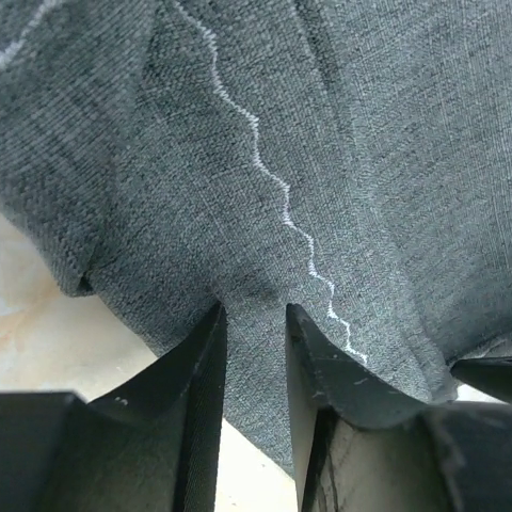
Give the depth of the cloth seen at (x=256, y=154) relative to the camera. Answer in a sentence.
In this image, the depth of the cloth is roughly 133 millimetres.
